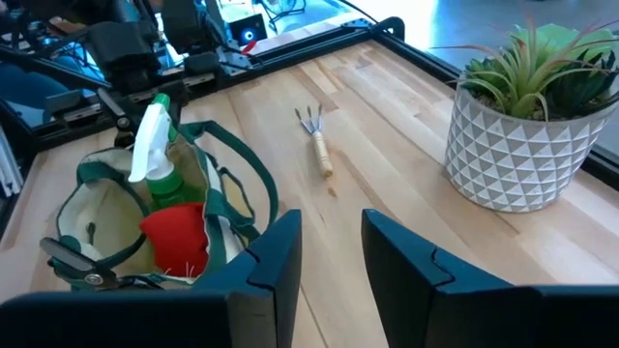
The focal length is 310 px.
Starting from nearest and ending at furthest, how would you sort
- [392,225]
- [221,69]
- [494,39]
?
[392,225], [221,69], [494,39]

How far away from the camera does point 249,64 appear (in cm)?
64.2

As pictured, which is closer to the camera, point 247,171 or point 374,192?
point 374,192

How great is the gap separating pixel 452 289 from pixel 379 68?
0.60m

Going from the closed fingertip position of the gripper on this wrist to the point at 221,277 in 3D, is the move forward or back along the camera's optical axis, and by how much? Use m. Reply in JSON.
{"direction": "back", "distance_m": 0.047}

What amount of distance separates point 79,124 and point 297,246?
391mm

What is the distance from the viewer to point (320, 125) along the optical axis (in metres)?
0.51

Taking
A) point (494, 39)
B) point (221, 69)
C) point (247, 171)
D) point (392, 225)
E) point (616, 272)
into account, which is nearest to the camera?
point (392, 225)

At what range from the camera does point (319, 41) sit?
0.71 m

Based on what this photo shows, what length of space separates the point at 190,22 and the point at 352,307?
0.52m

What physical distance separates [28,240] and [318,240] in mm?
405

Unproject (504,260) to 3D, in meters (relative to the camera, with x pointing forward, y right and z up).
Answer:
(0.309, 0.195, -0.089)

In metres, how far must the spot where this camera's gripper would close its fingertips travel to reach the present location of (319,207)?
0.29

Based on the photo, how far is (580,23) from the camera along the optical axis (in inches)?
87.51

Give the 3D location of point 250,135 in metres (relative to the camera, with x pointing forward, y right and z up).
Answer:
(0.521, -0.096, 0.058)

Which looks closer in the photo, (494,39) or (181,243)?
(181,243)

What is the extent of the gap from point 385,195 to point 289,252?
33.2 centimetres

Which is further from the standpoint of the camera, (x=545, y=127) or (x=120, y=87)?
(x=120, y=87)

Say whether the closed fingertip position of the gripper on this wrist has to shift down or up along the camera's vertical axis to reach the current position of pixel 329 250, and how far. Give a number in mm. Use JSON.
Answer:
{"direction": "down", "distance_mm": 70}

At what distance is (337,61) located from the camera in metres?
0.65

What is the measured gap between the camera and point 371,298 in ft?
1.00

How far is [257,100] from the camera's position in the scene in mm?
597

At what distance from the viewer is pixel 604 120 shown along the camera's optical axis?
0.27 m

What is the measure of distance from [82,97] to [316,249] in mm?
297

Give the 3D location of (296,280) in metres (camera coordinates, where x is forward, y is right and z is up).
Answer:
(0.088, -0.003, -0.031)

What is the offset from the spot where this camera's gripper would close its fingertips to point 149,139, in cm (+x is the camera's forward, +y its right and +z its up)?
(13.9, -13.6, 4.3)

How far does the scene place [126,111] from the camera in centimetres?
32.4
